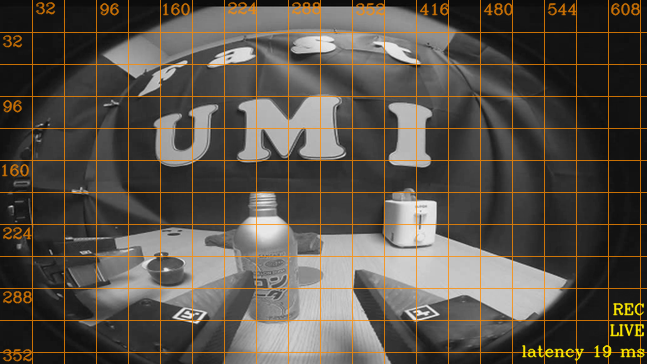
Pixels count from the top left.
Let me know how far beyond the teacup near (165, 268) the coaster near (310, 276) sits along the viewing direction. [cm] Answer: 11.8 cm.
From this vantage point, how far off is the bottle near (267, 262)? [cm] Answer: 16.1 cm.
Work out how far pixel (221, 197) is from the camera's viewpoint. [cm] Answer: 65.0 cm.
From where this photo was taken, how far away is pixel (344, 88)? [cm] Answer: 64.9 cm.
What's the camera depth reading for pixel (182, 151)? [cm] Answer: 59.6 cm.
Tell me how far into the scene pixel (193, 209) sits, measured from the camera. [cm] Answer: 64.5 cm.
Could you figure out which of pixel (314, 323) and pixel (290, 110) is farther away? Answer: Pixel (290, 110).
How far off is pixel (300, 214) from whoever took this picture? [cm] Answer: 66.7 cm.
